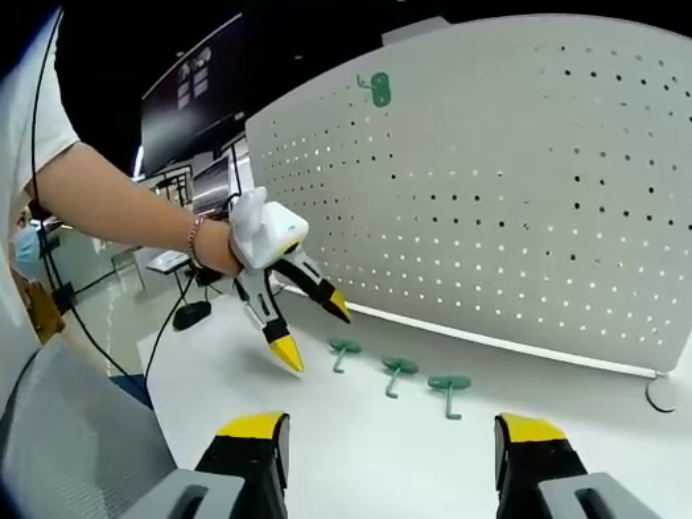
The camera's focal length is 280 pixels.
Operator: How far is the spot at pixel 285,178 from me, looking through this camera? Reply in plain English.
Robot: The spot at pixel 285,178 has a depth from the camera of 18.6 inches.
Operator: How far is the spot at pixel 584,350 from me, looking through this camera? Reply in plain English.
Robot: The spot at pixel 584,350 has a depth from the camera of 8.4 inches.
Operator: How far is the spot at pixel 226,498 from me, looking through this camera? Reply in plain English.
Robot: The spot at pixel 226,498 has a depth from the camera of 1.8 inches.
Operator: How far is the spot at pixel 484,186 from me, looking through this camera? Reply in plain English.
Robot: The spot at pixel 484,186 has a depth from the camera of 9.9 inches.
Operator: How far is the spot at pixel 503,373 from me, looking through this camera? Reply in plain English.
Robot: The spot at pixel 503,373 has a depth from the camera of 9.9 inches.
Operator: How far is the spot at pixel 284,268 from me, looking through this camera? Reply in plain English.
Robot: The spot at pixel 284,268 has a depth from the camera of 14.2 inches.
